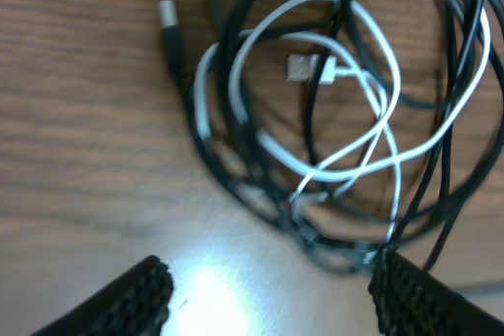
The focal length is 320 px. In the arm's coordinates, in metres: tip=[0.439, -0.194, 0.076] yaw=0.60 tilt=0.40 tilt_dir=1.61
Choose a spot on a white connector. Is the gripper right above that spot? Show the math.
White connector: at (302, 63)
Spot straight below the gripper: (237, 205)
Error right in the image ≈ 0.034 m
Error up in the image ≈ 0.076 m
Image right, in the arm's axes = (cos(yaw), sin(yaw)) = (cos(0.60), sin(0.60)) = (0.825, 0.565)
Image up, in the arm's axes = (-sin(yaw), cos(yaw)) = (-0.565, 0.825)
Move = error right * image right + error up * image up = 0.034 * (0.825, 0.565) + 0.076 * (-0.565, 0.825) = (-0.015, 0.082) m
Goal = tip + move = (0.439, -0.194) + (-0.015, 0.082) = (0.424, -0.112) m
Distance to move = sqrt((-0.015)^2 + 0.082^2) = 0.083 m
Lined up (within 0.02 m)? 0.083 >= 0.02, so no
